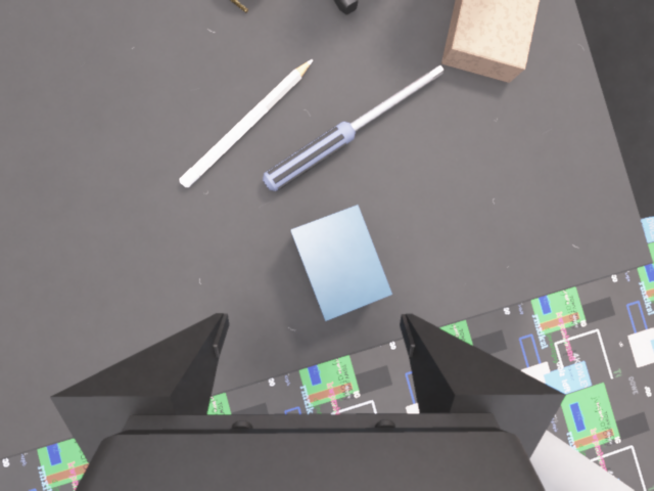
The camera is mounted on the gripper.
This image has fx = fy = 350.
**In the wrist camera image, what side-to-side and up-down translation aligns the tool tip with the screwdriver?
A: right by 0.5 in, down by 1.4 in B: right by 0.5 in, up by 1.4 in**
B

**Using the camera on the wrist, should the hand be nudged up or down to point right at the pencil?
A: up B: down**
A

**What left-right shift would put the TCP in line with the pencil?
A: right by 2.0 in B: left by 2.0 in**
B

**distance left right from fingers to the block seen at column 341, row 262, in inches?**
right by 0.6 in

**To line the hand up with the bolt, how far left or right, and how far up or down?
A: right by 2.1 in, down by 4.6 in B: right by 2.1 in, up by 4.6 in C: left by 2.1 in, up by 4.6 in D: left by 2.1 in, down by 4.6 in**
C

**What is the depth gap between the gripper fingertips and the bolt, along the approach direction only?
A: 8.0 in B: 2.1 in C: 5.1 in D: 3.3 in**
A

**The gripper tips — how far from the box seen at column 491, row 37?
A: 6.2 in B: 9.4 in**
B

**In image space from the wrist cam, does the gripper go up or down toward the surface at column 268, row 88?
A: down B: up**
B

